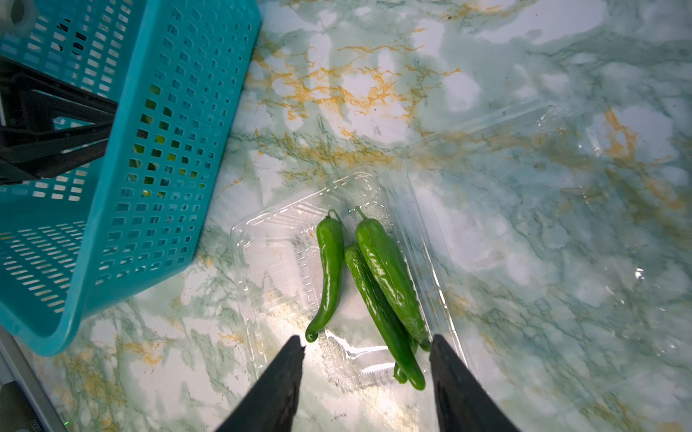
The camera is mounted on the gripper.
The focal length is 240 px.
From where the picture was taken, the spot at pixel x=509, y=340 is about 7 inches away.
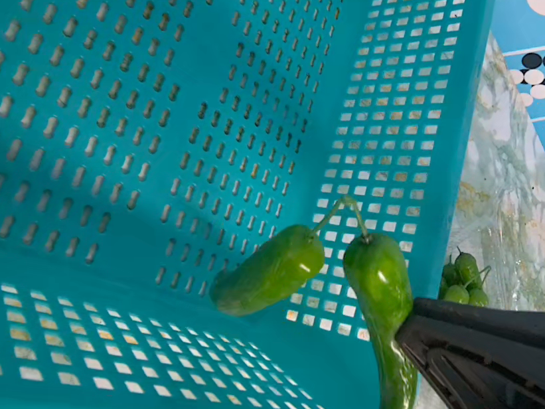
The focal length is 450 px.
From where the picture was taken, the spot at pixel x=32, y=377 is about 6 inches away.
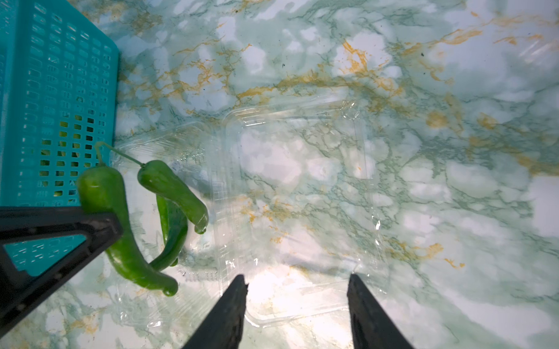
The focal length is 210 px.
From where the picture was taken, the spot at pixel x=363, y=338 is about 3 inches away.
